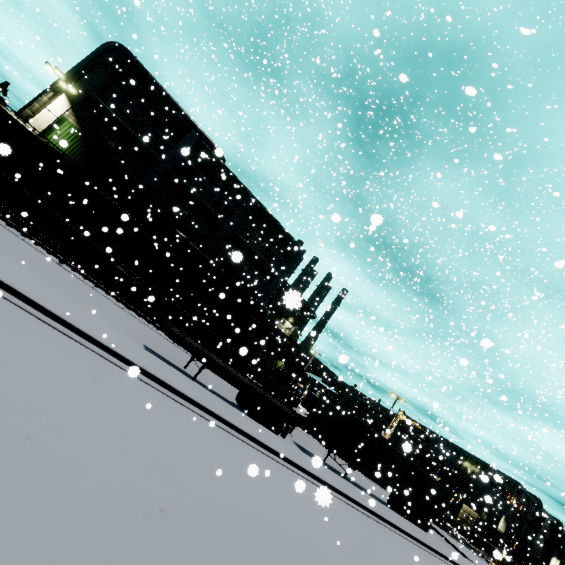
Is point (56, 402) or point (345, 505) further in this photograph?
point (345, 505)

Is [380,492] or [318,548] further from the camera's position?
[380,492]

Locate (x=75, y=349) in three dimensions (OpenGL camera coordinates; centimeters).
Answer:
(-589, -188, -923)

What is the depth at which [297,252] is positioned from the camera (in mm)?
35878

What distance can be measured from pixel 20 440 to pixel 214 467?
5163mm

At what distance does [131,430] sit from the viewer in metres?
7.31

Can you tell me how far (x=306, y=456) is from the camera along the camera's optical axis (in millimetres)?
18103

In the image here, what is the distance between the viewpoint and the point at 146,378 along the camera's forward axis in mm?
11154

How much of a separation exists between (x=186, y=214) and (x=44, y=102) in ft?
44.0

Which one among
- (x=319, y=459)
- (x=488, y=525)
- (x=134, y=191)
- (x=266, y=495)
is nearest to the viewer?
(x=319, y=459)

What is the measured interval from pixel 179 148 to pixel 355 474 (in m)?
33.2

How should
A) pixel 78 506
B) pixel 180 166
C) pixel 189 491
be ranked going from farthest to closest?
pixel 180 166
pixel 189 491
pixel 78 506

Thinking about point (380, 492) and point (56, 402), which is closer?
point (56, 402)

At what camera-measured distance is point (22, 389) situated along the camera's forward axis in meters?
5.82

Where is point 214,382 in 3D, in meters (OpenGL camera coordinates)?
(-4.41, -6.42, -21.00)

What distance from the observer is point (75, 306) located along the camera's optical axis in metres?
12.2

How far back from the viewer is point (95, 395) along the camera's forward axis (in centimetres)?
760

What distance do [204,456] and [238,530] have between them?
2.50 metres

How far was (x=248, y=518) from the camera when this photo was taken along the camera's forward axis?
7.52 m

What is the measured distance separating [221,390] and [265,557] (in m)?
14.6

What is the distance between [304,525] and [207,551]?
519 cm

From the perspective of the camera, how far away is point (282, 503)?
32.5 feet

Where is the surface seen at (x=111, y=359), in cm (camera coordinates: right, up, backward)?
(-545, -243, -1034)
